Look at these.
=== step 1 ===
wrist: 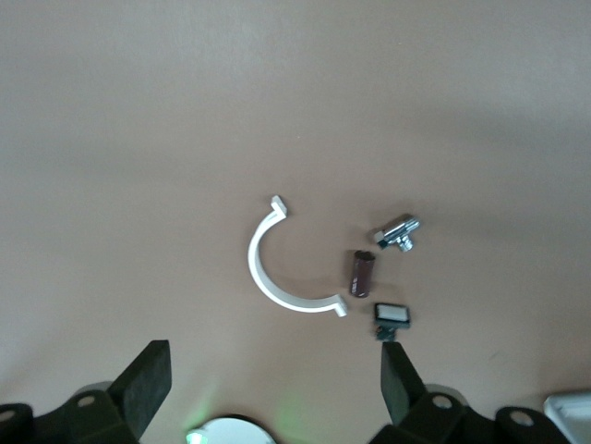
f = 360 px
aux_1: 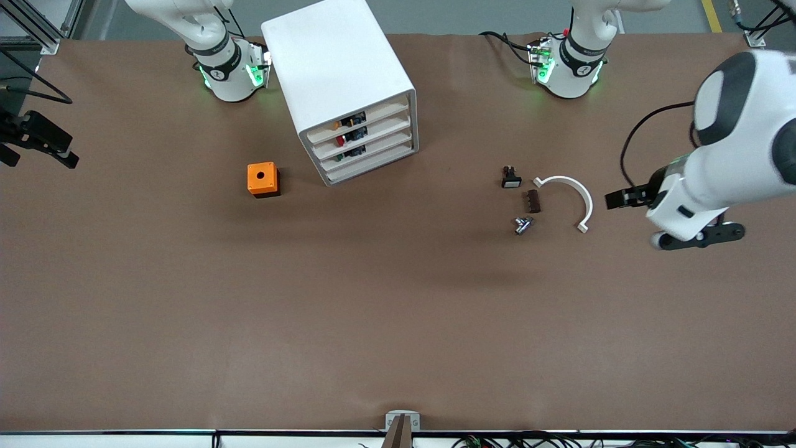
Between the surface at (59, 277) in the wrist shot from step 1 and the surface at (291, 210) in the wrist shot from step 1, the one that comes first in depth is the surface at (291, 210) in the wrist shot from step 1.
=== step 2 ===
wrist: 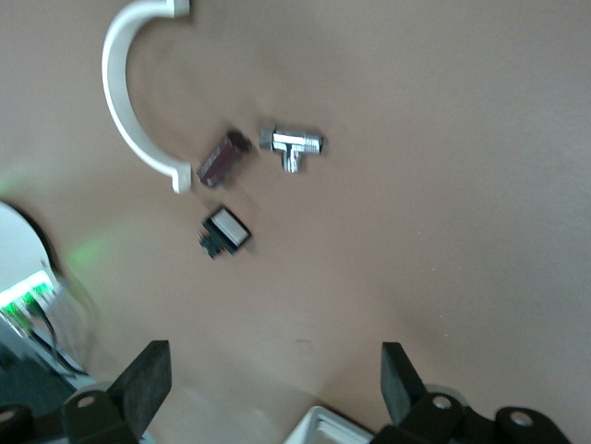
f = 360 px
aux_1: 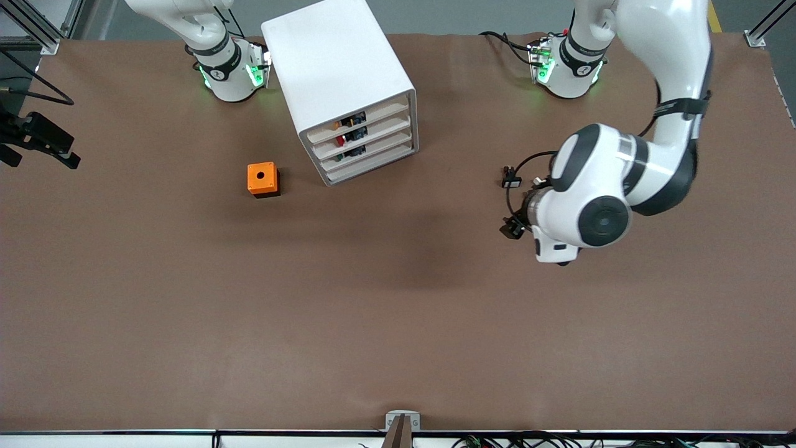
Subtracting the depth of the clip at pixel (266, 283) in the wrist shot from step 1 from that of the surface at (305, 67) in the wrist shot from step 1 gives -107 millimeters.
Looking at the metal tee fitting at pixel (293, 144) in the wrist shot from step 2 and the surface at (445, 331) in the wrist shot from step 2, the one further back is the surface at (445, 331) in the wrist shot from step 2.
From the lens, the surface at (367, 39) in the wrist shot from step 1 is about 397 millimeters away.
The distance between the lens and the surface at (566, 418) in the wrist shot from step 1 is 526 millimeters.
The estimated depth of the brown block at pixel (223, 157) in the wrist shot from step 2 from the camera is 351 millimeters.
